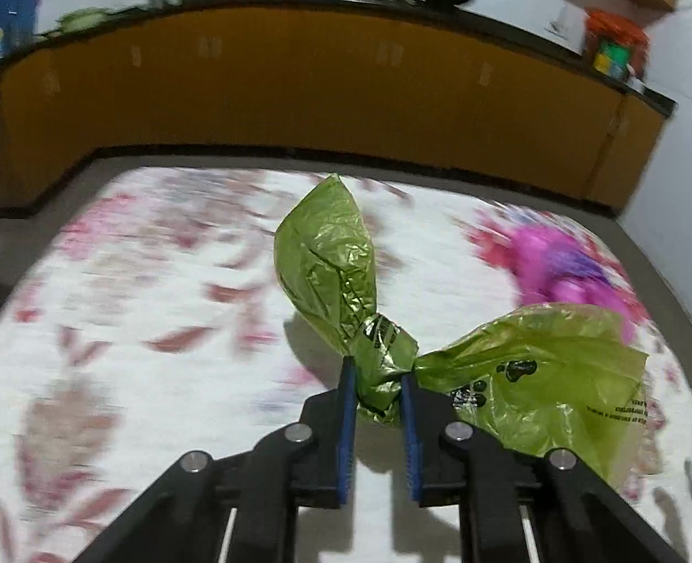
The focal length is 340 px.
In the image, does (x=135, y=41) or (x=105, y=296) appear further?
(x=135, y=41)

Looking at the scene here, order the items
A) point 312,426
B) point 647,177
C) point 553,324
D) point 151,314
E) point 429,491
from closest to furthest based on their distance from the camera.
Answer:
1. point 429,491
2. point 312,426
3. point 553,324
4. point 151,314
5. point 647,177

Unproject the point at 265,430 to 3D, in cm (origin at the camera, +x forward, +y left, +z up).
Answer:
(14.0, 3.7, -6.6)

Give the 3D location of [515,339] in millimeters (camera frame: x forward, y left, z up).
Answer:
(113, -62, -22)

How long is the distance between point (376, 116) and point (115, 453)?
146.0 centimetres

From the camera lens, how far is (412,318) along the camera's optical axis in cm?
19.8

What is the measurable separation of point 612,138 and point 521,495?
6.267 feet

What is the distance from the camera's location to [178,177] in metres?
0.290

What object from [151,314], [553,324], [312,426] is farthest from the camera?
[151,314]

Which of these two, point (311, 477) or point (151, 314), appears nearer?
point (311, 477)

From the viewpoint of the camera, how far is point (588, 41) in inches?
48.29

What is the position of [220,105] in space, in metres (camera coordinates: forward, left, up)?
(1.297, 0.572, 0.771)

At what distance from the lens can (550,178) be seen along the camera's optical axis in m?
1.448

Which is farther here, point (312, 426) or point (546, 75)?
point (546, 75)

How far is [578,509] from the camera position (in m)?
0.042

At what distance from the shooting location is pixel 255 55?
1148mm

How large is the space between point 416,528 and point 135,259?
23.5 centimetres

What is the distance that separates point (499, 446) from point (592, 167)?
74.50 inches

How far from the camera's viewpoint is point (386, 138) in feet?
4.574

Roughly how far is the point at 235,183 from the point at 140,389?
200mm

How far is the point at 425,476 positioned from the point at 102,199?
1.133 feet

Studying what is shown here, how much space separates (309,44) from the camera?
1122mm

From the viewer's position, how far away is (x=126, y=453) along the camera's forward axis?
0.389 feet
